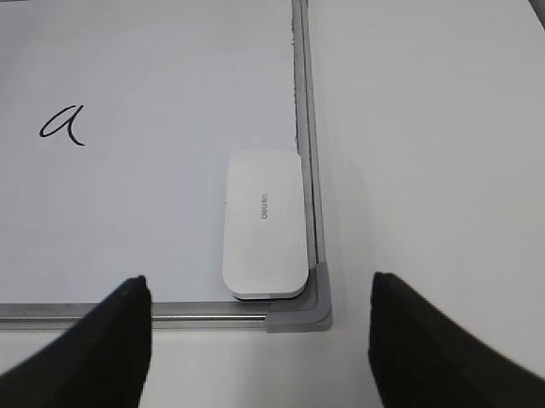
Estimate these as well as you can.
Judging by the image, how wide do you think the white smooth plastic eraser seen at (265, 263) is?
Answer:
6.0 centimeters
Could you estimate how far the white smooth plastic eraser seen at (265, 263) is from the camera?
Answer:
32.7 centimeters
